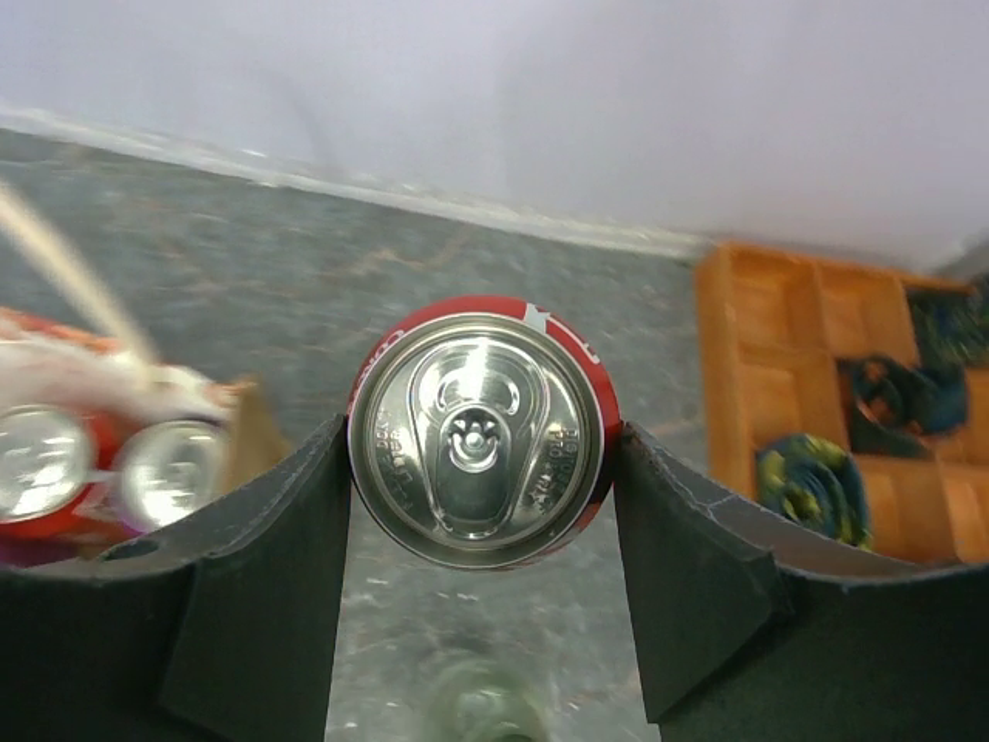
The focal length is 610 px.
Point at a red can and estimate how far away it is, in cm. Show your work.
Position in the image: (486, 421)
Opposite edges: (348, 432), (620, 432)
Span in the image = 620 - 348 = 272 px
Physical span ~ 6.0 cm
Depth = focal length * physical span / span in the image = 610 * 6.0 / 272 = 13.5 cm
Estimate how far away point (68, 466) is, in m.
0.28
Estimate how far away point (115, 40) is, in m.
0.37
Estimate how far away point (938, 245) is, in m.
0.53
